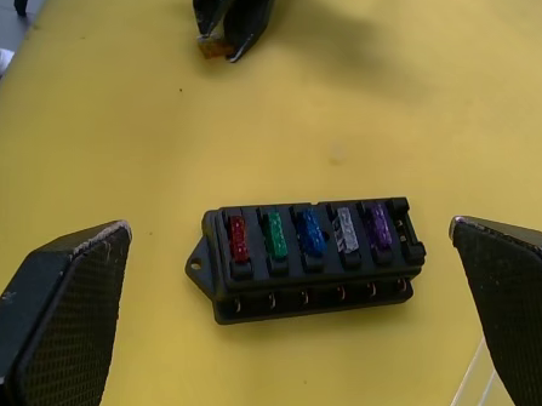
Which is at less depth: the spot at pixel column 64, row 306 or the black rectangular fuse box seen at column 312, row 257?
the spot at pixel column 64, row 306
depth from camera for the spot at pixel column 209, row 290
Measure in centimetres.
roughly 20 centimetres
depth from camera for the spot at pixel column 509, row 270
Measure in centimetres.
roughly 8 centimetres
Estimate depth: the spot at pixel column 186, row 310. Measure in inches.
roughly 8 inches
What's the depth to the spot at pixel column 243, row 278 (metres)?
roughly 0.18 metres
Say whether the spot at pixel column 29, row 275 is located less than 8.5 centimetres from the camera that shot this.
yes
